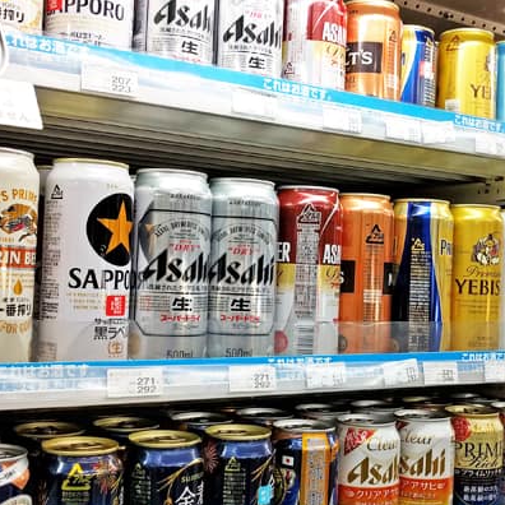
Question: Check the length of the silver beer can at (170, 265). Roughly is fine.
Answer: approximately 0.16 meters

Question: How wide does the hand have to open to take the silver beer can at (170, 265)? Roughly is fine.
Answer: approximately 0.06 meters

